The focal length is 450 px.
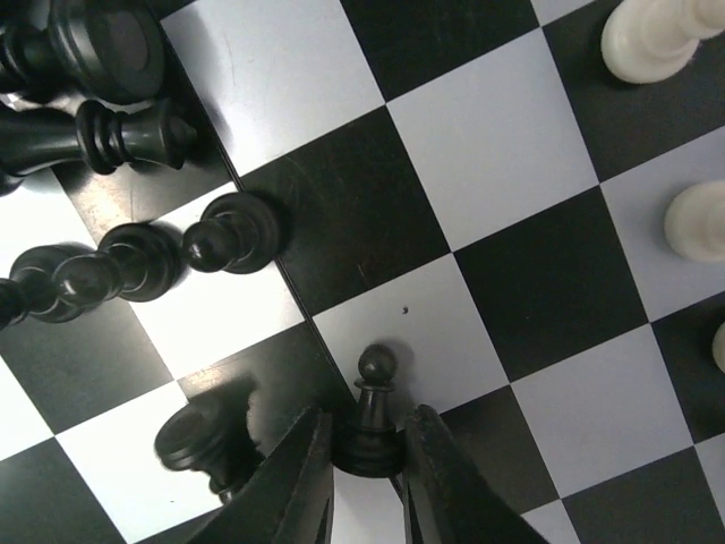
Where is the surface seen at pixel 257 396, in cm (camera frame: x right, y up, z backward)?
(-2.3, -2.7, -9.5)

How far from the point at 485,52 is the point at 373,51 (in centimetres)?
2.1

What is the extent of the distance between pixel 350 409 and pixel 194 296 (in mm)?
41

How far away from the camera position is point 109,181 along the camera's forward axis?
8.6 centimetres

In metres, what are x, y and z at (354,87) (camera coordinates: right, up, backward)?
(-0.002, 0.034, -0.083)

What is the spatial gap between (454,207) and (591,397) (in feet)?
0.167

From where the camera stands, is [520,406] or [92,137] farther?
[520,406]

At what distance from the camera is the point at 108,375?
9.5 centimetres

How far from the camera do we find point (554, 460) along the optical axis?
0.321 feet

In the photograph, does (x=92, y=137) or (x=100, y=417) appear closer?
(x=92, y=137)

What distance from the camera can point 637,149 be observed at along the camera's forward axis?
0.085m

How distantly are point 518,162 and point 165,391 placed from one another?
0.285 feet

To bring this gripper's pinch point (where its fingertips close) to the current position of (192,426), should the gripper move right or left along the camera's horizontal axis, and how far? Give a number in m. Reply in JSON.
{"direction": "left", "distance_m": 0.036}

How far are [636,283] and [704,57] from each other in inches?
1.72

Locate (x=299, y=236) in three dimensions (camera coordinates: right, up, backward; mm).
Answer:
(-13, 7, -88)

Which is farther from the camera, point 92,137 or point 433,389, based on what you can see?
point 433,389

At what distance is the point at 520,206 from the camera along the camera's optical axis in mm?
87

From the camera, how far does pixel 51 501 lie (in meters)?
0.101

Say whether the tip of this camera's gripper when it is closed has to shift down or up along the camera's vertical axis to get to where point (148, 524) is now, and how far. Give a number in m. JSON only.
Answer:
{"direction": "down", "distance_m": 0.025}

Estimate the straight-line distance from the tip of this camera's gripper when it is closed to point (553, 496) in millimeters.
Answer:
46

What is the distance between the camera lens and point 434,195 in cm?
8.7

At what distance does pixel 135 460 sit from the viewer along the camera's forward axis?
9.9 centimetres

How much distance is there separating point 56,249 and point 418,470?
78 millimetres

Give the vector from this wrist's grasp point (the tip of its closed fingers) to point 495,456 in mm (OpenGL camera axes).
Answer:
(28, -7, -2)

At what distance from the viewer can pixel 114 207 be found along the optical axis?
0.087 metres
